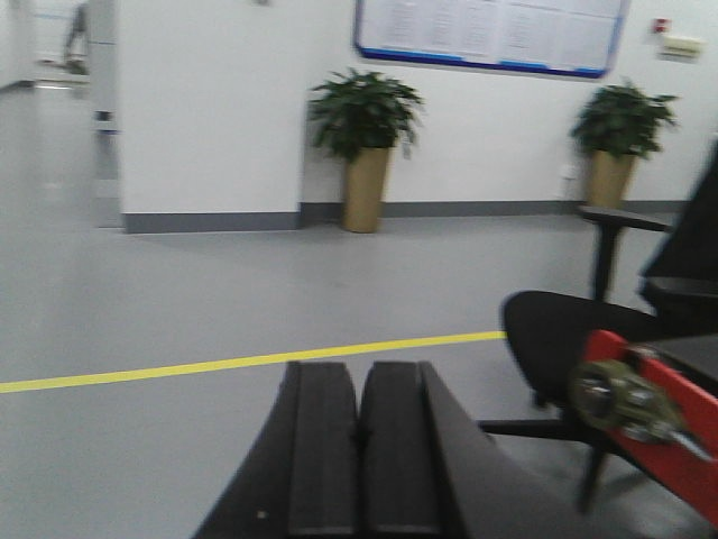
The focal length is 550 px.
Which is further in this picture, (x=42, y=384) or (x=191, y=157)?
(x=191, y=157)

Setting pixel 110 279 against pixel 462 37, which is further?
pixel 462 37

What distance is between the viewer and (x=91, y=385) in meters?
1.70

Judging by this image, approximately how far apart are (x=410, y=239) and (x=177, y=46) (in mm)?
1591

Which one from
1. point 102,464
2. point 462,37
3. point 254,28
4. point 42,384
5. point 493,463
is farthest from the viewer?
point 462,37

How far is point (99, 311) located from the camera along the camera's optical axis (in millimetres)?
2024

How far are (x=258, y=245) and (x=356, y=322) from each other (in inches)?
33.07

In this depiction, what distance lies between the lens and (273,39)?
2.74 m

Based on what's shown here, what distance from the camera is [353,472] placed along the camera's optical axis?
0.09m

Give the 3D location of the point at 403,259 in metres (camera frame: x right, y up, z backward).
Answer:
(0.224, -0.043, -2.873)

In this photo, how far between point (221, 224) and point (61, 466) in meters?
1.77

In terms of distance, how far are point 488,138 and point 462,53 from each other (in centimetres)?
54.6

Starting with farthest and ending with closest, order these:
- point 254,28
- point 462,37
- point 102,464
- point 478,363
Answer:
point 462,37, point 254,28, point 478,363, point 102,464

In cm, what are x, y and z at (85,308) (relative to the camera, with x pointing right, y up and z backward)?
(-100.3, -20.7, -203.6)

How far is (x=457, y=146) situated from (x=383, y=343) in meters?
1.83

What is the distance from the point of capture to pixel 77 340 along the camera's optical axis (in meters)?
1.83

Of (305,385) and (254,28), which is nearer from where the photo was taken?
(305,385)

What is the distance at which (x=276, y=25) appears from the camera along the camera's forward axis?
2726 mm

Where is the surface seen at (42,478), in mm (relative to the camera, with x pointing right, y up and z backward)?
(-748, -534, -1309)

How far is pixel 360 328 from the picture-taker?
2.15m

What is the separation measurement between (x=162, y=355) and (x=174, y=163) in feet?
4.06

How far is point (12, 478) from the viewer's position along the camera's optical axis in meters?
1.28

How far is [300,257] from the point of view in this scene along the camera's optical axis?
8.788 feet
